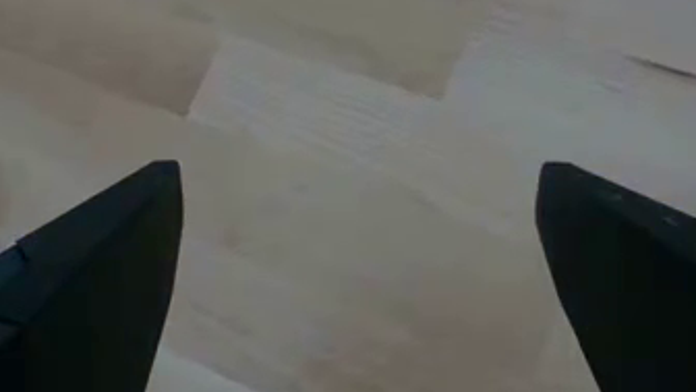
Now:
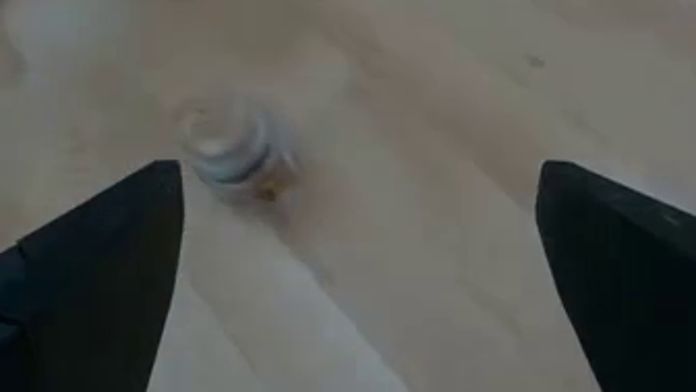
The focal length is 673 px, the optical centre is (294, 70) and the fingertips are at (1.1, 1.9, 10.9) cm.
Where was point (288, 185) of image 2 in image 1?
out of view
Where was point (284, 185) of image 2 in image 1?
out of view
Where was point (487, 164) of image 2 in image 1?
[117, 84]
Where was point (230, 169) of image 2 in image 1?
out of view
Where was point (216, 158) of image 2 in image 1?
out of view
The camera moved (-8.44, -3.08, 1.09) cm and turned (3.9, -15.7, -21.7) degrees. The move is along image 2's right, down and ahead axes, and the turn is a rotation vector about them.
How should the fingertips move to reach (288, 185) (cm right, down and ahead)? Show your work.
Match in image 1: out of view, so can't triangulate
Depth: about 31.2 cm
Right of the camera = (x - centre x) * depth / focal length = (288 - 294) * 31.2 / 673 = -0.3 cm
Down from the camera = (y - centre y) * depth / focal length = (185 - 70) * 31.2 / 673 = 5.3 cm
From the fingertips = (right, down, depth) - fingertips = (-0.3, 5.3, 31.2) - (1.1, 1.9, 10.9) = (-1.4, 3.4, 20.3) cm
Would the fingertips close on that exact spot? no
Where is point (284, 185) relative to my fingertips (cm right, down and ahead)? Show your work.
Match in image 1: out of view, so can't triangulate
Depth: about 30.9 cm
Right of the camera = (x - centre x) * depth / focal length = (284 - 294) * 30.9 / 673 = -0.5 cm
Down from the camera = (y - centre y) * depth / focal length = (185 - 70) * 30.9 / 673 = 5.3 cm
From the fingertips = (right, down, depth) - fingertips = (-0.5, 5.3, 30.9) - (1.1, 1.9, 10.9) = (-1.6, 3.4, 20.0) cm
Would the fingertips close on that exact spot? no
